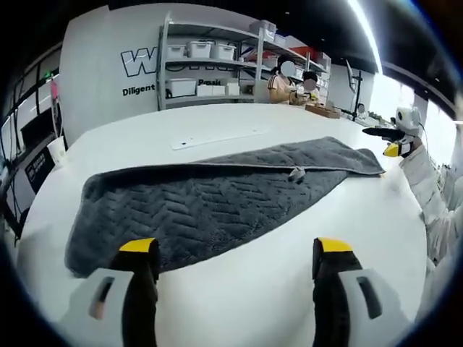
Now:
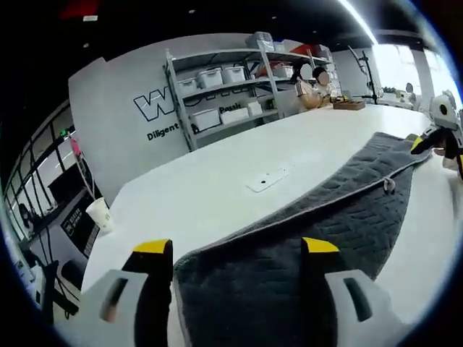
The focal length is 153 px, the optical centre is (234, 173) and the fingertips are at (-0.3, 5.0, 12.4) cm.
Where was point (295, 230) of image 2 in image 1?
[172, 178]
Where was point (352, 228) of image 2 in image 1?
[223, 193]
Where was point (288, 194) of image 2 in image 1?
[194, 156]
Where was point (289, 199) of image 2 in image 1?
[191, 160]
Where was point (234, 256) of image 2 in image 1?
[123, 185]
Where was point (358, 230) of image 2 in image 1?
[229, 197]
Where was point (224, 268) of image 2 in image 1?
[114, 191]
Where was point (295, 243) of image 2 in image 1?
[168, 188]
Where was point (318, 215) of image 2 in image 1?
[197, 171]
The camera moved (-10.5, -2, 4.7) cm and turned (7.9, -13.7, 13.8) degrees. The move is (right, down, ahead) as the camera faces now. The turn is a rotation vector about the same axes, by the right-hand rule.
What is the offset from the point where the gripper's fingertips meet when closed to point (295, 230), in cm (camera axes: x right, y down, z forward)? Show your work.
Same point in image 1: (172, 178)
Lens distortion: too large to triangulate
Depth by eye: about 17.1 cm
Right of the camera: about 7.6 cm
Down from the camera: about 7.1 cm
From the fingertips = (right, down, depth) - fingertips = (7.6, 7.1, 17.1) - (-0.3, 5.0, 12.4) = (7.9, 2.1, 4.7) cm
Between the fingers? no
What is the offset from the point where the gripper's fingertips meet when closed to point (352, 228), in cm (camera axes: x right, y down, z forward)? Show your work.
Same point in image 1: (223, 193)
Lens distortion: too large to triangulate
Depth by eye: about 13.7 cm
Right of the camera: about 14.5 cm
Down from the camera: about 6.8 cm
From the fingertips = (right, down, depth) - fingertips = (14.5, 6.8, 13.7) - (-0.3, 5.0, 12.4) = (14.8, 1.8, 1.3) cm
Between the fingers? no
